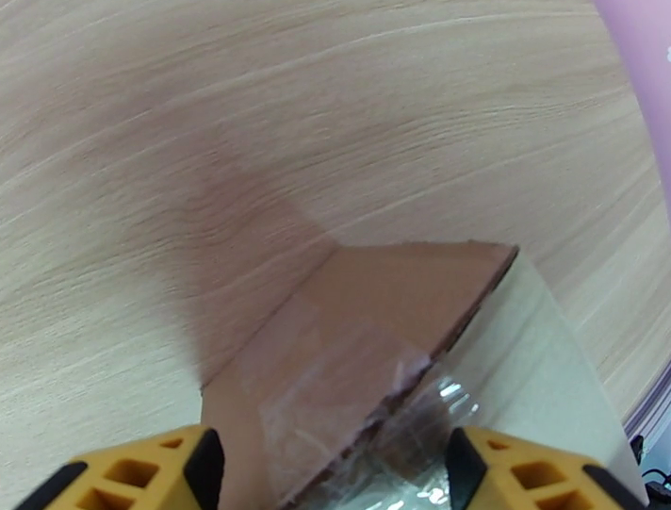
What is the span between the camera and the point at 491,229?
288 mm

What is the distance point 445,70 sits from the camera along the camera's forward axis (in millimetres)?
277

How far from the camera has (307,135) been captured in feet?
0.810

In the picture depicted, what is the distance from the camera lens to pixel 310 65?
0.808 ft

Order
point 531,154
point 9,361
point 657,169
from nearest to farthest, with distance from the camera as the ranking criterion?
point 9,361
point 531,154
point 657,169

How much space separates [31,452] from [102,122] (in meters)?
0.242

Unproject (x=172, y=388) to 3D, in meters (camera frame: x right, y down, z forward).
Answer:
(-0.102, 0.085, 0.224)

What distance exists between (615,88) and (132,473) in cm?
54.7

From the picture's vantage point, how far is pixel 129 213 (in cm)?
21.6

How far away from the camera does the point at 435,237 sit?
27.4 centimetres

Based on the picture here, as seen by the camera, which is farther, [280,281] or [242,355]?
[280,281]

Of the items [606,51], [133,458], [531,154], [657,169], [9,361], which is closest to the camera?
[133,458]

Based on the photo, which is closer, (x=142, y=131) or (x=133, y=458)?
(x=133, y=458)

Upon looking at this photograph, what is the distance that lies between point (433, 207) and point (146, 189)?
0.192 m

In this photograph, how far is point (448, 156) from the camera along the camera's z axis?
0.909 feet

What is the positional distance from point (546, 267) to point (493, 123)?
0.130 m

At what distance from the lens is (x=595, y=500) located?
0.159ft

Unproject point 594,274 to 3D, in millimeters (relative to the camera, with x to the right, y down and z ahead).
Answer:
(259, 20, 331)

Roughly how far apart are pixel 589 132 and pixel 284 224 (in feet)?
1.075

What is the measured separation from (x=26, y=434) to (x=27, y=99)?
0.776 ft

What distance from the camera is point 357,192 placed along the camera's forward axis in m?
0.257

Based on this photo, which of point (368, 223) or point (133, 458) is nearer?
point (133, 458)

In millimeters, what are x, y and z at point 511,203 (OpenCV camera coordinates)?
(142, -41, 295)
